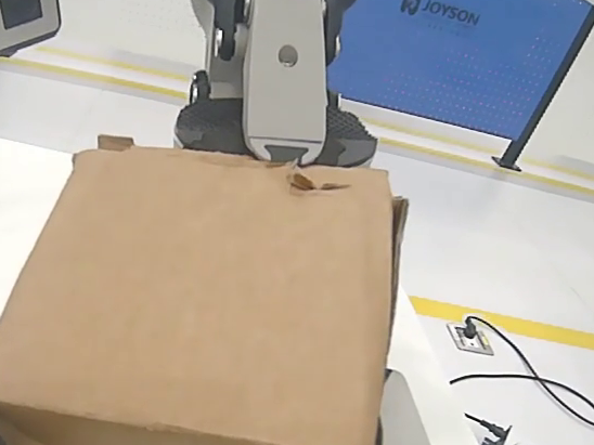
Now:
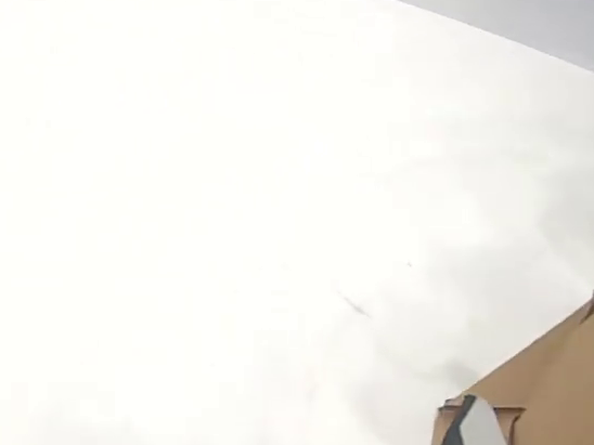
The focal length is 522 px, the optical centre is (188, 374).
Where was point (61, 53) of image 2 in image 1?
out of view
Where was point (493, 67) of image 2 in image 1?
hidden
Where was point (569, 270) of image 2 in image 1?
hidden
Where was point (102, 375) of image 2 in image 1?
out of view
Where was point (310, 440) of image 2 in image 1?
out of view
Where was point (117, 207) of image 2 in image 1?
out of view
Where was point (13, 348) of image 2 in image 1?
out of view
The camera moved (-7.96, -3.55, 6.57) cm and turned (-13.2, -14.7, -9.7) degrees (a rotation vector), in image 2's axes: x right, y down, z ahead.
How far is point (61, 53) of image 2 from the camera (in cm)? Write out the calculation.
Same point in image 1: out of view, so can't triangulate
Depth by eye ≈ 32.2 cm
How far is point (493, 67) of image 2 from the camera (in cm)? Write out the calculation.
Same point in image 1: hidden, so can't triangulate
Depth by eye ≈ 38.4 cm
